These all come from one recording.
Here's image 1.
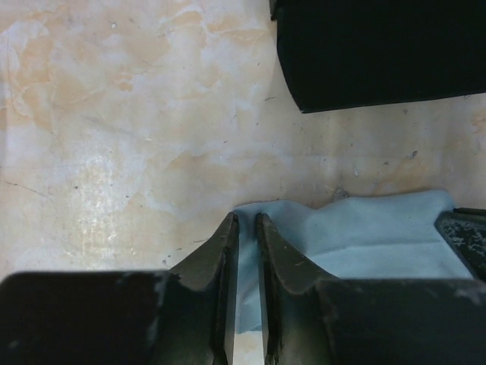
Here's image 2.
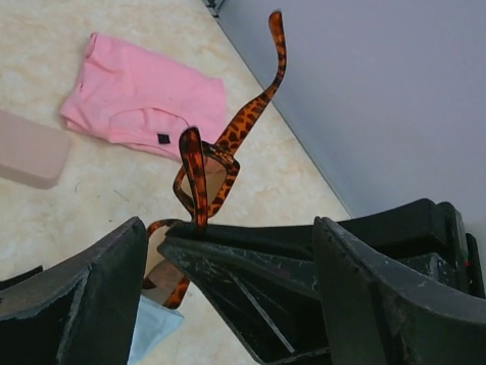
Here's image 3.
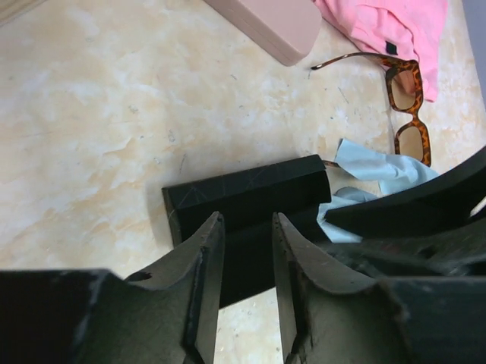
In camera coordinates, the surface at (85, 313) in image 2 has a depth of 3.5 in.
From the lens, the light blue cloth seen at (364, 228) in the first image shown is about 6.0 in away.
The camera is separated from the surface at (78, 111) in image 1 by 5.7 in.
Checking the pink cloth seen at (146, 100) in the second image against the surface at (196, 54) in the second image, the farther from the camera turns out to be the surface at (196, 54) in the second image.
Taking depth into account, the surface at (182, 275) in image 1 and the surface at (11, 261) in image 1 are 5.1 in apart.
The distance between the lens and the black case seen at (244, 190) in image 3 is 10.0 in.
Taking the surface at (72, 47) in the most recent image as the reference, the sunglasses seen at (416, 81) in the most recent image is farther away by 6.0 in.
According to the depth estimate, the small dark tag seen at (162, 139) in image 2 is 22.2 in from the camera.
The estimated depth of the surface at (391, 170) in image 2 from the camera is 28.5 in.
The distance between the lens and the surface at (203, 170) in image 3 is 10.7 in.
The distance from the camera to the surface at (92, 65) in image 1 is 5.7 in.
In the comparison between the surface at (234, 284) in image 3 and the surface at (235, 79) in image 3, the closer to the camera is the surface at (234, 284) in image 3.
